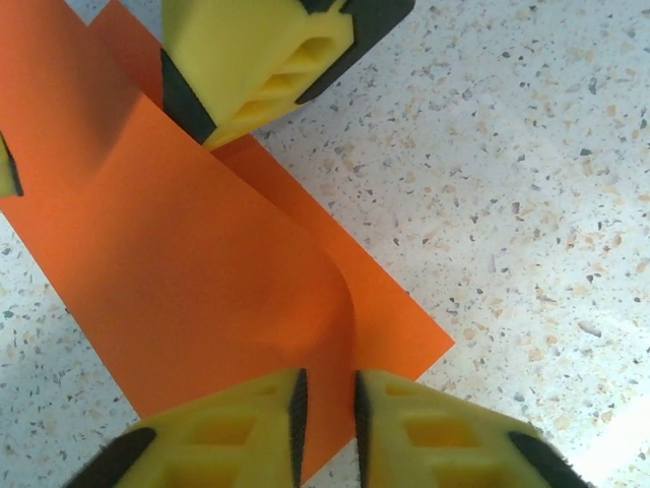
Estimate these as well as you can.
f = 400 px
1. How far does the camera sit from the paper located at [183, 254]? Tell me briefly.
Roughly 14.2cm.
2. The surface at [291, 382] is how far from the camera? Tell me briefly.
Maybe 8.0cm.
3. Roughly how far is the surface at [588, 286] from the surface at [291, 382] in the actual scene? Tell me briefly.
Straight line: 9.1cm.
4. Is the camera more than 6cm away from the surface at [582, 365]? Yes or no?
yes
